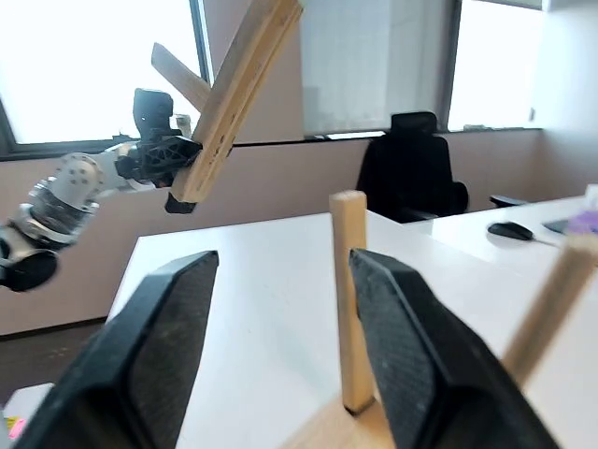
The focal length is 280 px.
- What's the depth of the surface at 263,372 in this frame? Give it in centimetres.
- Maybe 35.6 centimetres.
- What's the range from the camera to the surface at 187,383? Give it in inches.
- That's 2.9 inches.
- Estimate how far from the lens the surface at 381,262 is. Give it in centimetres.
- The surface at 381,262 sits about 8.1 centimetres away.
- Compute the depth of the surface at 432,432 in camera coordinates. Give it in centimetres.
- Looks like 5.6 centimetres.
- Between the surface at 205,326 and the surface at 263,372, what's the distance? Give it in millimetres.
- Just about 301 millimetres.
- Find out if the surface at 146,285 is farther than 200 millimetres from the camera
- no
